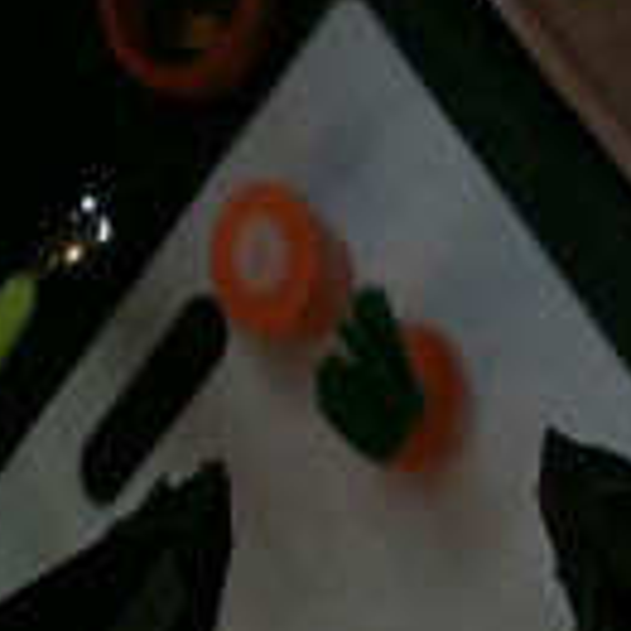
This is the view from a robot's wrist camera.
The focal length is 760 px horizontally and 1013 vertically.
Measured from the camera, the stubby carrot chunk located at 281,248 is 23.9 centimetres away.
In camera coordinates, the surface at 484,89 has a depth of 26.6 centimetres.
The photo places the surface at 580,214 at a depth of 25.1 centimetres.
